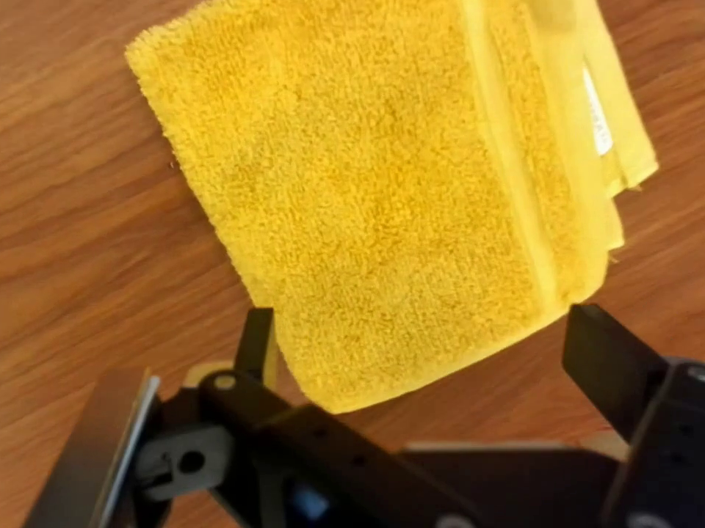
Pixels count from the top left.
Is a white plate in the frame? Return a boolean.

False

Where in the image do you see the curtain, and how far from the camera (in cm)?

Not in this picture

Find the towel and give the pixel.

[374, 183]

Do you see a desk anywhere? Return a boolean.

True

